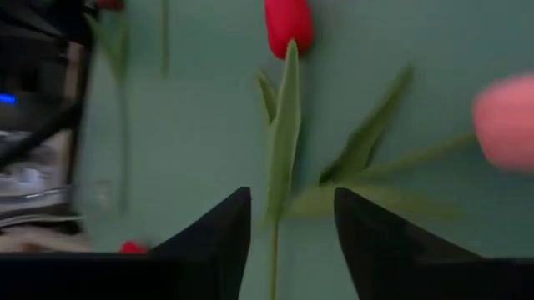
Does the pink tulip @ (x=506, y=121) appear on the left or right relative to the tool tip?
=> right
